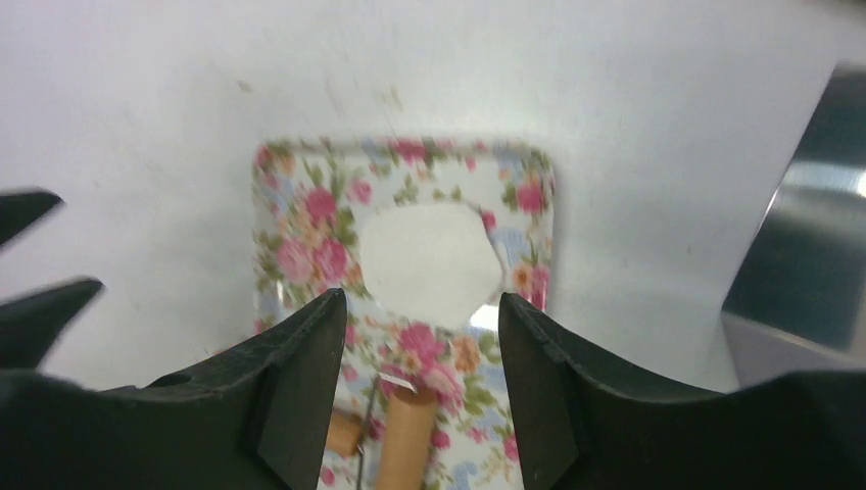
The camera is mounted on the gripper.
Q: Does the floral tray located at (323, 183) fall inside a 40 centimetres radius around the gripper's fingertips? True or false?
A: True
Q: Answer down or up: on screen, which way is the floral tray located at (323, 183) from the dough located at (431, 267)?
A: Up
